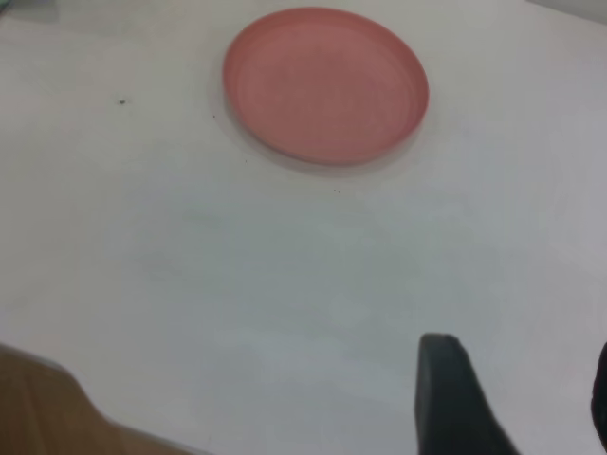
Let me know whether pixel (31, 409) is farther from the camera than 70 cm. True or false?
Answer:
False.
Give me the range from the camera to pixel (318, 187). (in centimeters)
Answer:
Approximately 52.2 cm.
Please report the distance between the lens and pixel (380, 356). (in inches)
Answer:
Approximately 17.5 in.
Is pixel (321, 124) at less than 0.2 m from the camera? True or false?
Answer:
False.
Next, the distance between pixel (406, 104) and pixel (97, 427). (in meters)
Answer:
Approximately 0.404 m.
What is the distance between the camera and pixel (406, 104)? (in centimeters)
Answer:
Approximately 58.3 cm.
